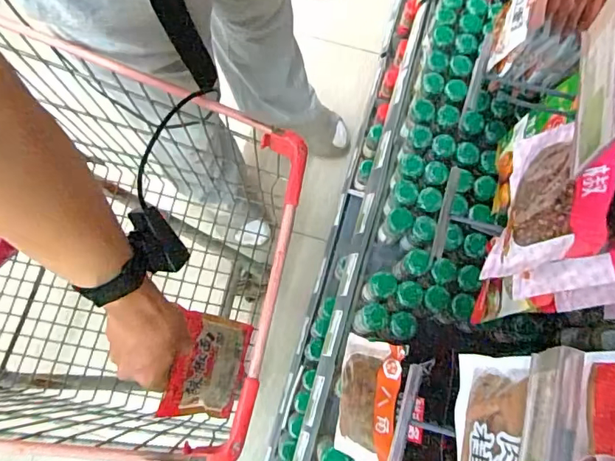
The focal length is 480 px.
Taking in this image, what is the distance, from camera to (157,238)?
1.537 ft

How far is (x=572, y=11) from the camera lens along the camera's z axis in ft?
1.987

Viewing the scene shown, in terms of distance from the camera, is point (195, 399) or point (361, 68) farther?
point (361, 68)

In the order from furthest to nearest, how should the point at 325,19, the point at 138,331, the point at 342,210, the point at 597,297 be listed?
the point at 325,19 > the point at 342,210 > the point at 138,331 > the point at 597,297

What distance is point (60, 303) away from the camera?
2.428ft

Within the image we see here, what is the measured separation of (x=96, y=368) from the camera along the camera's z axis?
2.329 feet

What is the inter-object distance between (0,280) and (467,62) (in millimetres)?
843

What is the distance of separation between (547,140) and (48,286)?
2.350 ft

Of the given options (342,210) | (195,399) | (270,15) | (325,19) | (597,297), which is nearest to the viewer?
(597,297)

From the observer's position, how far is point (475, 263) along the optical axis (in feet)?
2.405

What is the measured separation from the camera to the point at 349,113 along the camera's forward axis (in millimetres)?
1312

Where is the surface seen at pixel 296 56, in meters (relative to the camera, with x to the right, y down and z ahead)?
(-0.023, -0.367, 1.015)

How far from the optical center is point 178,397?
580mm

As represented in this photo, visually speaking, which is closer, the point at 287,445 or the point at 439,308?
the point at 439,308

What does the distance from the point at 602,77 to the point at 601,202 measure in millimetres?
103

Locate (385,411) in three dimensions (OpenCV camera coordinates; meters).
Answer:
(0.082, 0.192, 0.510)

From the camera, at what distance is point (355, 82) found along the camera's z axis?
1331 millimetres

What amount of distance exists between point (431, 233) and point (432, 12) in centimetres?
47.7

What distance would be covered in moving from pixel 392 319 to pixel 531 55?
0.423m

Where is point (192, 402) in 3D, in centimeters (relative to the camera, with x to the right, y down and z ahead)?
(-14.6, 21.7, 60.8)

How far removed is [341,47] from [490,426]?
1185 millimetres

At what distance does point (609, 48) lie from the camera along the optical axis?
25.0cm
